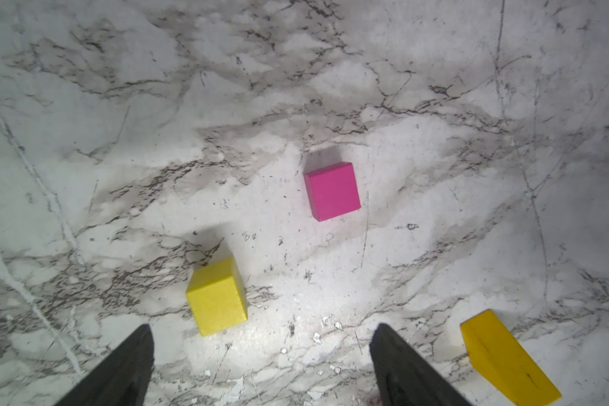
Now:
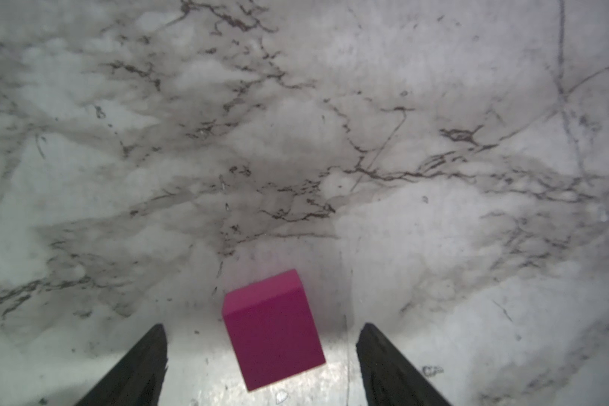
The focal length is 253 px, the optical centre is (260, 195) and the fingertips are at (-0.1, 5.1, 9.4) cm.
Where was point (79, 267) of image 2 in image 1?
[221, 154]
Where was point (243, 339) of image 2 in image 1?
[317, 192]
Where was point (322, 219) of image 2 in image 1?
[360, 134]
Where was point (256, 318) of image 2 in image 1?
[326, 181]
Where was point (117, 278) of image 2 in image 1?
[242, 162]
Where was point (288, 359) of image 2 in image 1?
[341, 207]
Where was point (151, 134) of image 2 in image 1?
[267, 76]
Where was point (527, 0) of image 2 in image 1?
[483, 12]
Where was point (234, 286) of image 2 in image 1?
[308, 170]
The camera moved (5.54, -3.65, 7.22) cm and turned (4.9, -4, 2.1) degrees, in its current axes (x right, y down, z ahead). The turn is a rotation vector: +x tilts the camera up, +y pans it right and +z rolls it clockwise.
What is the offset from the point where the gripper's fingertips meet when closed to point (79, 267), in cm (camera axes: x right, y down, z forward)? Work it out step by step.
Same point in image 1: (221, 154)
Lens distortion: small
Without the rotation = (221, 154) rotated by (-4.9, 4, -2.1) degrees = (238, 177)
Parallax in x = 238 − 79 = 159 px
Pixels from centre = 238 − 260 = -22 px
Depth = (focal length × move right − pixels from centre × move ahead) / parallax = (253 × 5.54 − (-22) × 7.22) / 159 = (1401.62 − (-158.84)) / 159 = 1560.46 / 159 = 9.8 cm
Right of the camera ≈ -7.1 cm
Down from the camera ≈ 2.6 cm
Offset = (right, down, depth) − fingertips = (-7.1, 2.6, 9.8) − (-0.1, 5.1, 9.4) = (-7.0, -2.5, 0.4) cm
Between the fingers? no
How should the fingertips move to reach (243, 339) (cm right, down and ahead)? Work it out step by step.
Same point in image 1: (317, 192)
Lens distortion: small, but non-square pixels can throw off triangulation
Estimated depth ≈ 8.7 cm
Right of the camera ≈ -0.6 cm
Down from the camera ≈ 4.6 cm
Offset = (right, down, depth) − fingertips = (-0.6, 4.6, 8.7) − (-0.1, 5.1, 9.4) = (-0.5, -0.5, -0.7) cm
Between the fingers? yes
